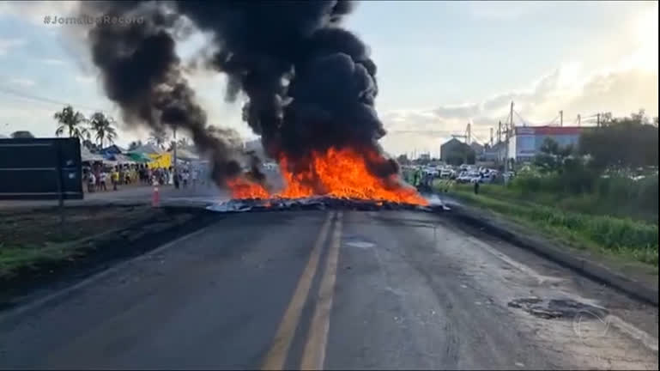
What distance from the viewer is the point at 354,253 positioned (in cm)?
1220

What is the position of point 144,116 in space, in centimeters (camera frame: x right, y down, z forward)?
(-694, -259, 2736)

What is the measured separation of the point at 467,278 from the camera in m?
9.66

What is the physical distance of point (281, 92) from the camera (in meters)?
31.1

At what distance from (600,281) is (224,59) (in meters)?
21.9

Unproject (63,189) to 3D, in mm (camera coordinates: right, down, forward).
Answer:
(-5778, 84, 15828)

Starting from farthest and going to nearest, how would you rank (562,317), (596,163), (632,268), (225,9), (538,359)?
(225,9), (632,268), (562,317), (538,359), (596,163)

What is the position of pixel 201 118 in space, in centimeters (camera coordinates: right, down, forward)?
(-524, -274, 2977)

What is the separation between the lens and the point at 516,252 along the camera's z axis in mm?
13297

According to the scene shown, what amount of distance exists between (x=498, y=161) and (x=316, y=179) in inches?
601

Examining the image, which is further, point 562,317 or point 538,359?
point 562,317

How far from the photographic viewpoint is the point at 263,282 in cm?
917

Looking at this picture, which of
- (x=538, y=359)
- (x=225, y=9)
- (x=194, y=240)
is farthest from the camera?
(x=225, y=9)

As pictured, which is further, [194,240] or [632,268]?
[194,240]

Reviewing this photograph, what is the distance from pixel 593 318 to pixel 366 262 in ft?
14.2

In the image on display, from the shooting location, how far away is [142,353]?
5730mm

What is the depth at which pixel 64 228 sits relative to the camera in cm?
1719

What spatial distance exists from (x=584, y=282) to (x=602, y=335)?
3.29 meters

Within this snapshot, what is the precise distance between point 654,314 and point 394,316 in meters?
3.59

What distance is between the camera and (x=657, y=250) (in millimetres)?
3297

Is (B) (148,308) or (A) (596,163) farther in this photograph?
(B) (148,308)

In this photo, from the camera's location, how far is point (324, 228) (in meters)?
17.4

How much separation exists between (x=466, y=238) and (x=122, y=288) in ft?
28.3
